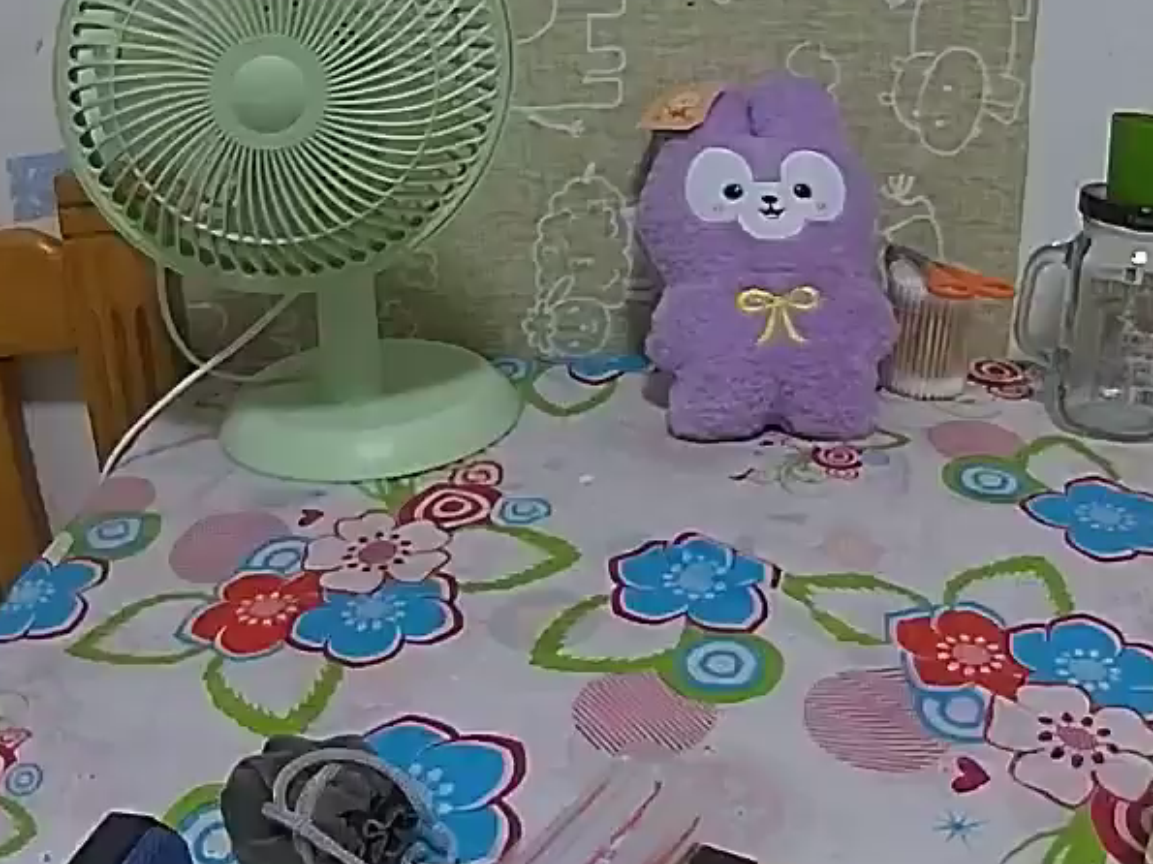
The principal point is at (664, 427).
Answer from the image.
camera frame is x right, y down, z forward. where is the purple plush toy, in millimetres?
[48, -85, 638]
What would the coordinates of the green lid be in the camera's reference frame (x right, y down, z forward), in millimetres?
[259, -180, 609]
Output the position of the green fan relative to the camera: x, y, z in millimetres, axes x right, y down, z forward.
[-174, -192, 467]
